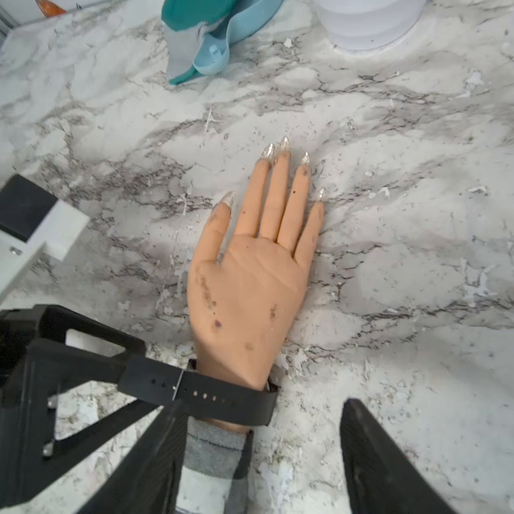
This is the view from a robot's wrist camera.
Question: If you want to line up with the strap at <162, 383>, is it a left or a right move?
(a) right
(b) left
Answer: (b)

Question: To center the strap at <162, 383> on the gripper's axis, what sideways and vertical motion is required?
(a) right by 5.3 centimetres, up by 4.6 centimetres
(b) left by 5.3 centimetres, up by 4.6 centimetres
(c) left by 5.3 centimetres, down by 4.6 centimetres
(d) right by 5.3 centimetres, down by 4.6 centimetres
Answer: (c)

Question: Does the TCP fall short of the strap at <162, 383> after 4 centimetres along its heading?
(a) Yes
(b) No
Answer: (a)

